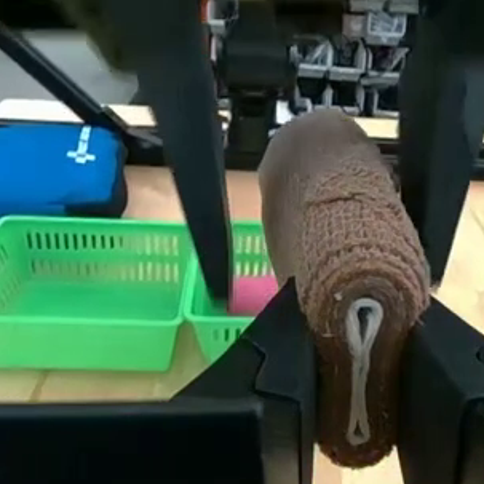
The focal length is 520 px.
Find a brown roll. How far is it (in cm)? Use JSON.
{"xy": [342, 237], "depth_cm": 8.6}
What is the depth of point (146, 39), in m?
0.108
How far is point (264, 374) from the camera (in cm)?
6.4
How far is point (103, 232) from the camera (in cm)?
39.8
